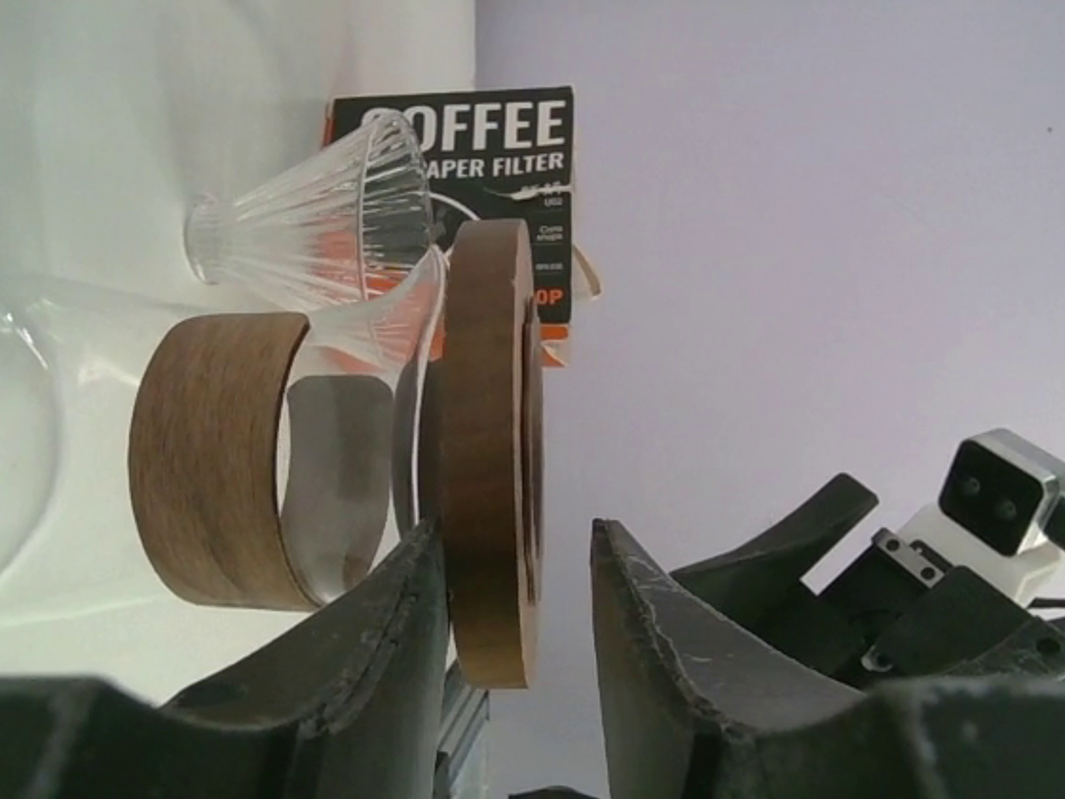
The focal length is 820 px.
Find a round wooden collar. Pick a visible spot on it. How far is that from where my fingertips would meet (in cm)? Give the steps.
Where the fingertips would meet: at (517, 538), depth ≈ 14.9 cm
Round wooden collar: at (490, 424), depth ≈ 13.6 cm
Forward = object depth − fingertip depth = 13.6 − 14.9 = -1.3 cm
Right of the fingertips ≈ -0.4 cm
Down from the fingertips ≈ -2.1 cm
Straight-line distance = √(forward² + right² + down²) = √((-1.3)² + (-0.4)² + (-2.1)²) = 2.5 cm
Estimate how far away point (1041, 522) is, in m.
0.334
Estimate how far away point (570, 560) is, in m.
0.881
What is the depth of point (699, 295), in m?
0.841
